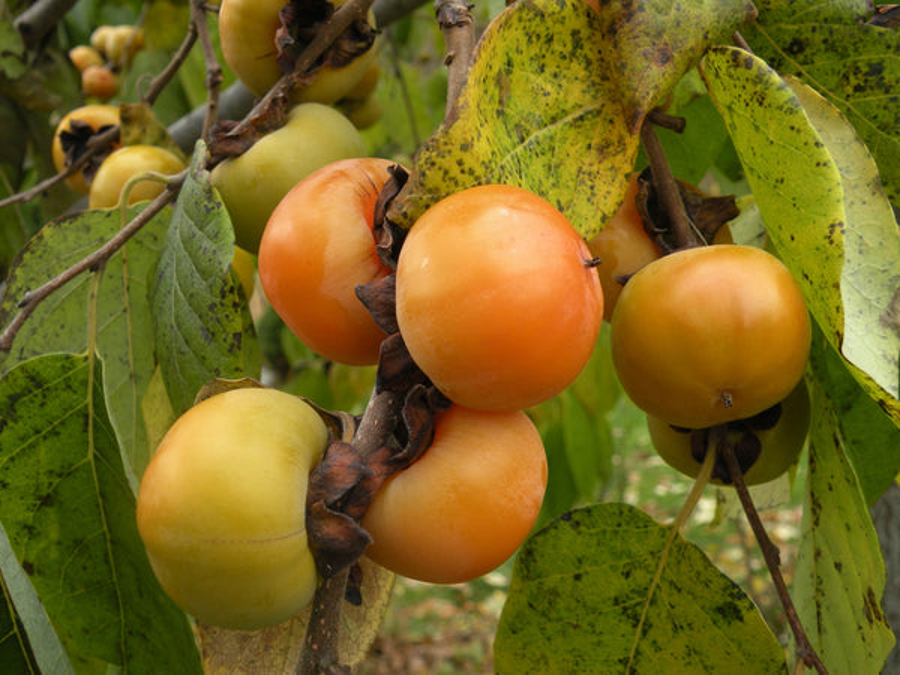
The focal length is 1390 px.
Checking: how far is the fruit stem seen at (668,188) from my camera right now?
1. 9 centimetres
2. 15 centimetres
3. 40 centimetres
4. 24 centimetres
3
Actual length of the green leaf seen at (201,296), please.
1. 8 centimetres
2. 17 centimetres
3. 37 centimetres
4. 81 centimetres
1
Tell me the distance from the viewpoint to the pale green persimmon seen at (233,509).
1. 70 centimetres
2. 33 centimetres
2
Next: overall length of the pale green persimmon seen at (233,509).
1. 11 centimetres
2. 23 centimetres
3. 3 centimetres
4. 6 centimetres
4
